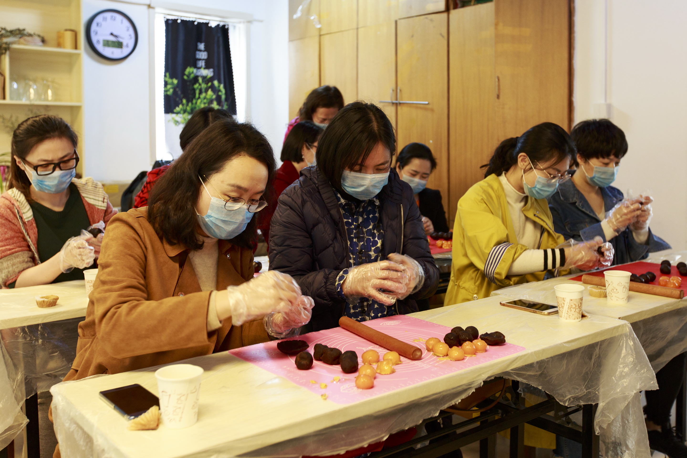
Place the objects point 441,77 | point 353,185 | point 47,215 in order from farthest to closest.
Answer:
point 441,77 → point 47,215 → point 353,185

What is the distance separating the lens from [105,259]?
130 cm

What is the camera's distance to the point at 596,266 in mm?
2309

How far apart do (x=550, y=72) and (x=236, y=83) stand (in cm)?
379

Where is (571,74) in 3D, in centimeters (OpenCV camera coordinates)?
(150, -101, 379)

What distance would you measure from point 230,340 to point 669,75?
10.3 ft

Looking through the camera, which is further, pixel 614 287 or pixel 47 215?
pixel 47 215

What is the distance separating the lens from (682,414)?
2.58 metres

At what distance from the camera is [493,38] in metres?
4.05

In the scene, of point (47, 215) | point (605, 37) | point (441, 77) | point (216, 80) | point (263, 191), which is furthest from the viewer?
point (216, 80)

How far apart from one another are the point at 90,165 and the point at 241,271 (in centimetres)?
437

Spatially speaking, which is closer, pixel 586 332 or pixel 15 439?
pixel 586 332

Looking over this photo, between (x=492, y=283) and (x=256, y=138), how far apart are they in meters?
1.25

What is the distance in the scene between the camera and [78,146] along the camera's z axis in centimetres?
524

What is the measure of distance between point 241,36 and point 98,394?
5842 millimetres

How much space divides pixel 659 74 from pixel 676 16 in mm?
331

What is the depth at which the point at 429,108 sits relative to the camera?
15.0 feet

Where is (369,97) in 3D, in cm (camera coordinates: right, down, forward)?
(22, -112, 491)

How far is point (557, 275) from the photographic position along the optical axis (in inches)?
96.3

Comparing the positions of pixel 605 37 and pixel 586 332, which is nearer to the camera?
pixel 586 332

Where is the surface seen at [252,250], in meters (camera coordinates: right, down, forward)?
(-0.26, 0.06, 1.68)

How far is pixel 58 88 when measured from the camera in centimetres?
508

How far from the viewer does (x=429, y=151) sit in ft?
12.5
